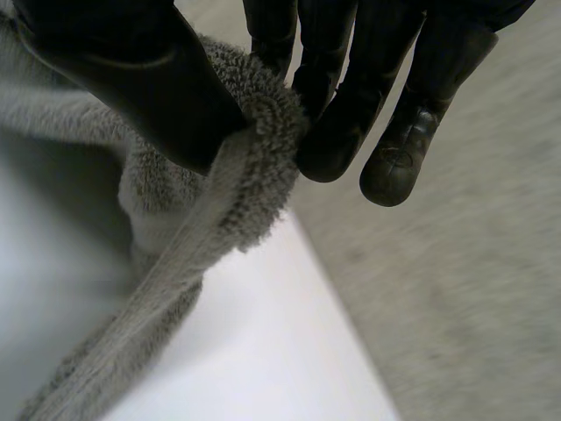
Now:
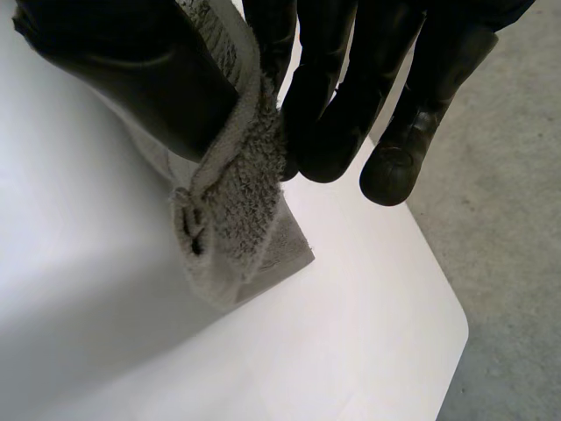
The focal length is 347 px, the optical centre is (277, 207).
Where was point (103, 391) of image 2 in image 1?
out of view
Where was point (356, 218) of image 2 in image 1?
[312, 397]
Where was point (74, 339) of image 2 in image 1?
out of view
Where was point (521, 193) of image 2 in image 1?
[501, 350]
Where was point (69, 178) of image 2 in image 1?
out of view
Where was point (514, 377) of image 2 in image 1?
out of view
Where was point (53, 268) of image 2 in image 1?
out of view
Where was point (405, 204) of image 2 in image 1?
[363, 355]
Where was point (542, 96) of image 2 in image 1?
[509, 240]
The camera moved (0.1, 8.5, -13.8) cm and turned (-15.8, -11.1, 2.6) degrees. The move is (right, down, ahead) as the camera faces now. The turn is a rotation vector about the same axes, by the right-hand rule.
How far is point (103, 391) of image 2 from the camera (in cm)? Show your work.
Same point in image 1: out of view, so can't triangulate
Depth ~ 24.3 cm
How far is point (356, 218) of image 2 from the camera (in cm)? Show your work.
Same point in image 1: (312, 397)
Lens distortion: small
Without the rotation = (312, 397) rotated by (15.8, 11.1, -2.6) degrees = (381, 288)
Disparity in y = 288 - 218 = 70 px
Pixels from centre = 288 - 207 = 81 px
Depth = (focal length * move down - pixels from centre * move ahead) / disparity = (347 * 8.5 - 81 * (-13.8)) / 70 = (2949.5 - (-1117.8)) / 70 = 4067.3 / 70 = 58.1 cm
